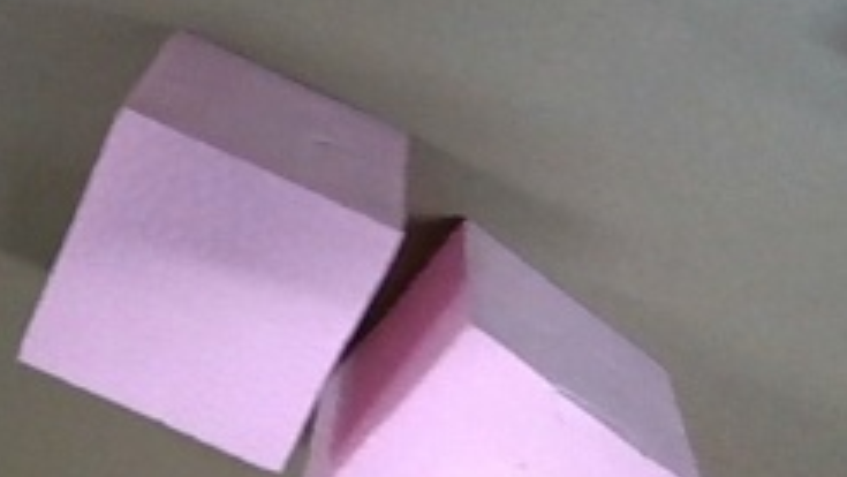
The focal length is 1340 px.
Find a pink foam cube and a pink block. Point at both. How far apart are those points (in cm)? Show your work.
Pink foam cube: pixel (236, 226), depth: about 25.9 cm
Pink block: pixel (499, 444), depth: about 26.9 cm
Offset in the image plane: about 6.9 cm
Depth offset = 26.9 - 25.9 = 1.0 cm
Distance = sqrt(offset in the image plane^2 + depth offset^2) = sqrt(6.9^2 + 1.0^2) = 7.0 cm
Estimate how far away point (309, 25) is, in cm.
31.1
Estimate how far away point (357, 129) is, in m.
0.303
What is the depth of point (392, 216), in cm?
26.3
